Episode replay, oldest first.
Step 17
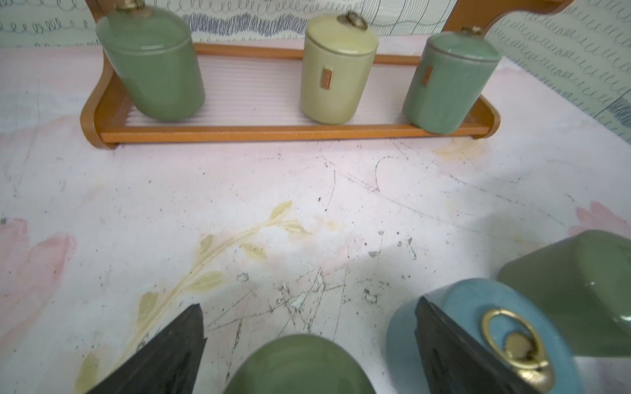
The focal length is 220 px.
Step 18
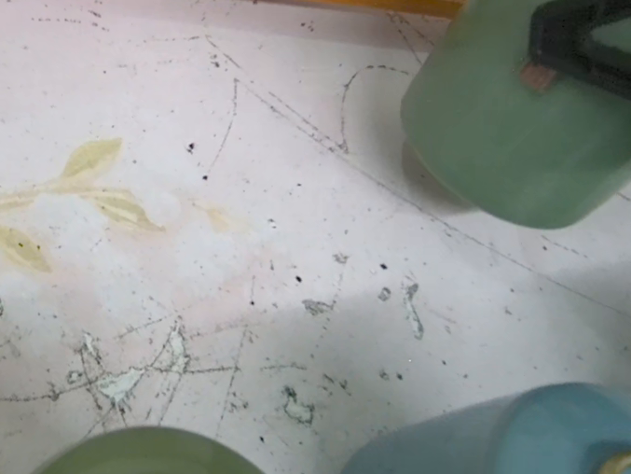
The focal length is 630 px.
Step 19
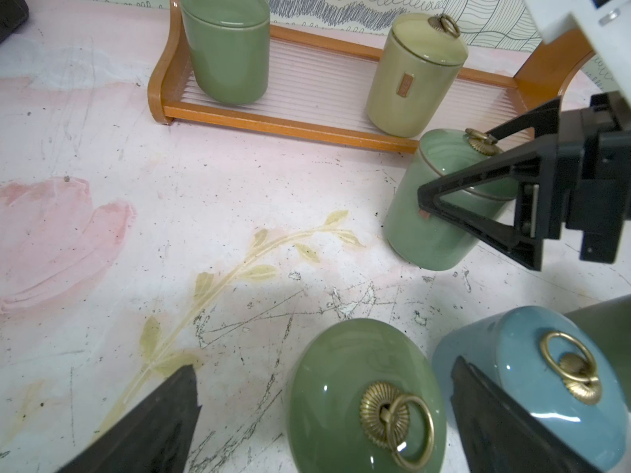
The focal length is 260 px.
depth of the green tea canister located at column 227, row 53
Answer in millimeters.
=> 231 millimeters.
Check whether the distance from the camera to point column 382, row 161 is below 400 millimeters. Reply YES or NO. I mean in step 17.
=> YES.
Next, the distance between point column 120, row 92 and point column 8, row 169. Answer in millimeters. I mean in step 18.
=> 61 millimeters.
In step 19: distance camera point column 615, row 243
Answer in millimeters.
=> 125 millimeters.
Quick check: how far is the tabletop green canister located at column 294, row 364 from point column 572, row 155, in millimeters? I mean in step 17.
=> 504 millimeters.
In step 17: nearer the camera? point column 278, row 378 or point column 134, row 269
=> Point column 278, row 378.
